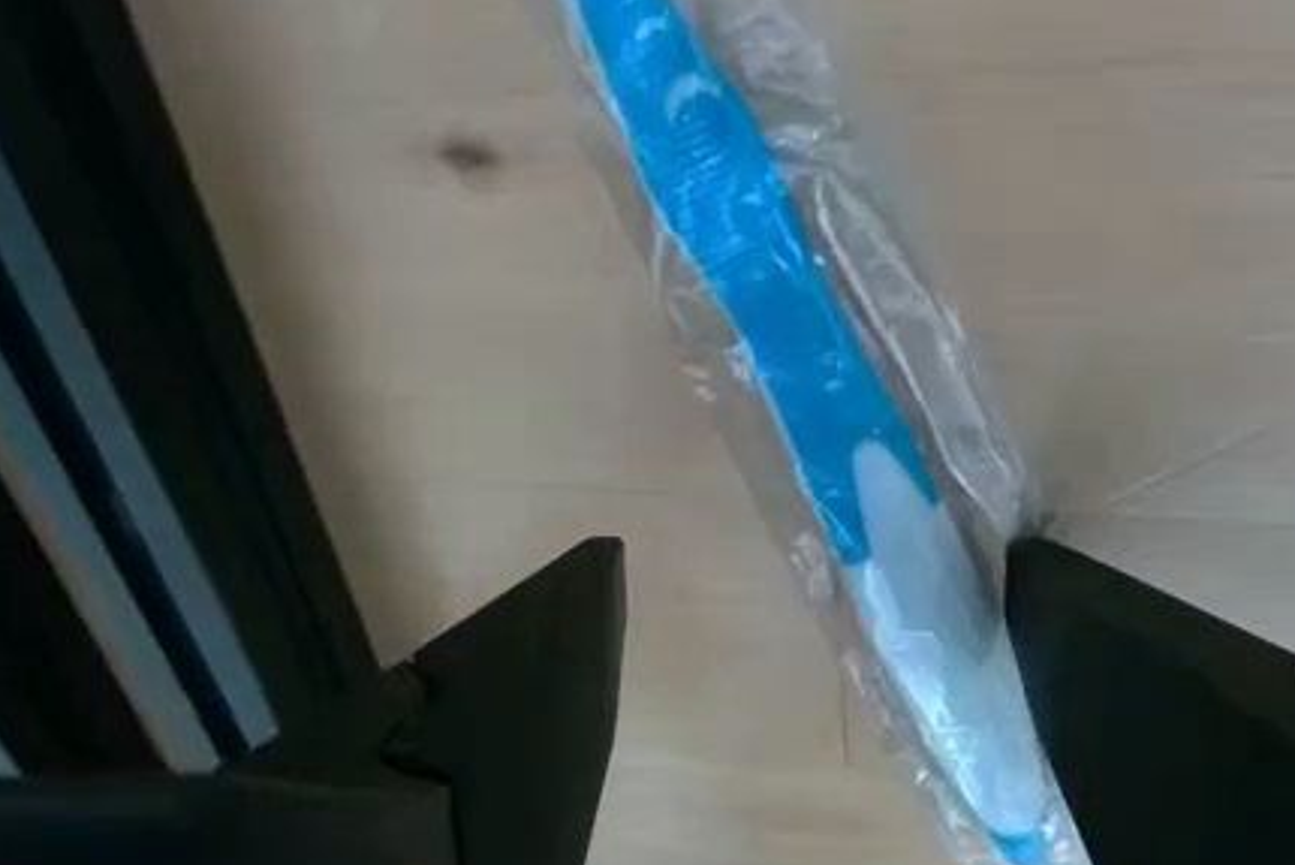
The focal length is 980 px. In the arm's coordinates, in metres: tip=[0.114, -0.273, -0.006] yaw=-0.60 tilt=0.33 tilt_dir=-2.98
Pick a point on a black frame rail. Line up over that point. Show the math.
Black frame rail: at (85, 450)
Where the gripper would land: (819, 552)
Offset right in the image ≈ -0.089 m
Offset up in the image ≈ 0.007 m
Image right, in the arm's axes = (cos(yaw), sin(yaw)) = (cos(-0.60), sin(-0.60)) = (0.825, -0.565)
Image up, in the arm's axes = (-sin(yaw), cos(yaw)) = (0.565, 0.825)
Move = offset right × image right + offset up × image up = -0.089 × (0.825, -0.565) + 0.007 × (0.565, 0.825) = (-0.069, 0.056) m
Goal = tip + move = (0.114, -0.273) + (-0.069, 0.056) = (0.045, -0.217) m
Length of the move = √((-0.069)² + 0.056²) = 0.089 m
Already lined up (within 0.02 m)? 0.089 ≥ 0.02, so no
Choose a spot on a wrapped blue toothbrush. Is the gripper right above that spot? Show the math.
Wrapped blue toothbrush: at (760, 360)
Where the gripper would land: (819, 552)
Offset right in the image ≈ -0.007 m
Offset up in the image ≈ 0.024 m
Image right, in the arm's axes = (cos(yaw), sin(yaw)) = (cos(-0.60), sin(-0.60)) = (0.825, -0.565)
Image up, in the arm's axes = (-sin(yaw), cos(yaw)) = (0.565, 0.825)
Move = offset right × image right + offset up × image up = -0.007 × (0.825, -0.565) + 0.024 × (0.565, 0.825) = (0.008, 0.024) m
Goal = tip + move = (0.114, -0.273) + (0.008, 0.024) = (0.122, -0.249) m
Length of the move = √(0.008² + 0.024²) = 0.025 m
Lined up (within 0.02 m)? 0.025 ≥ 0.02, so no
